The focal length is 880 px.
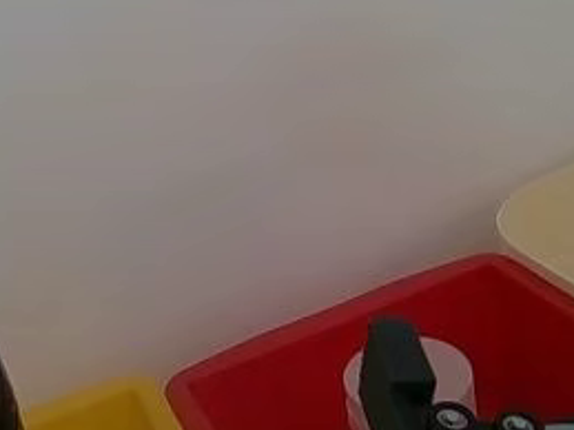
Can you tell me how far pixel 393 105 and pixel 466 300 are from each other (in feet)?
0.34

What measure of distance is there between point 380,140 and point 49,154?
174mm

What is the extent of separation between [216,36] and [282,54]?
36mm

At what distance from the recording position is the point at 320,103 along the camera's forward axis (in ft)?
1.43

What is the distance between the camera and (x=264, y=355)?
0.41 meters

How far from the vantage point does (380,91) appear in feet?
1.48

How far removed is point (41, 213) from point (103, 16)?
91mm

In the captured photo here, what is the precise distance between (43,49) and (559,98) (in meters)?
0.29

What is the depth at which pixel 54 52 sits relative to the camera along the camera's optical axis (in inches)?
14.23

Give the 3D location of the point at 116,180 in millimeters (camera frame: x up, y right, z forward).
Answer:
(16, -79, 396)

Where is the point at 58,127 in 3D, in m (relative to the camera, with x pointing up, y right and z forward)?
(0.038, -0.100, 0.373)

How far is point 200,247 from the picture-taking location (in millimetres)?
430

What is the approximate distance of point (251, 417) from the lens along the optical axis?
0.41 metres

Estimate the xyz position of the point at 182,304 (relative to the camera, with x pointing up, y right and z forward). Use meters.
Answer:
(-0.045, -0.053, 0.435)

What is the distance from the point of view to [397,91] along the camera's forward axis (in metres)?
0.46

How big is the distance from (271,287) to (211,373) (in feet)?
0.24

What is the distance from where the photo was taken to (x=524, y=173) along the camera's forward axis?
1.689ft

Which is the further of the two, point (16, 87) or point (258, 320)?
point (258, 320)

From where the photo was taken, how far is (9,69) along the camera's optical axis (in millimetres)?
355

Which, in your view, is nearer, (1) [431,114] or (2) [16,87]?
(2) [16,87]
